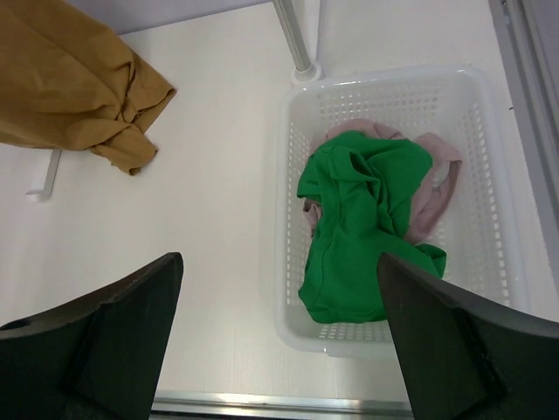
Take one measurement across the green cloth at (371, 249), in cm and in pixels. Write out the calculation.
Physical size ≈ 22.7 cm
Endpoints: (370, 138), (373, 320)
Size in the image = √((373 − 370)² + (320 − 138)²) = 182 px
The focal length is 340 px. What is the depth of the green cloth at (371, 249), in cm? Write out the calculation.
Depth = focal length × physical size / size in the image = 340 × 22.7 / 182 = 42.4 cm
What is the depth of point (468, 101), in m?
0.435
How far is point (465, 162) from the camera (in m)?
0.445
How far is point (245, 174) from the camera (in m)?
0.572
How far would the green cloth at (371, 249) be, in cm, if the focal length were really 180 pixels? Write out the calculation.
Depth = focal length × physical size / size in the image = 180 × 22.7 / 182 = 22.5 cm
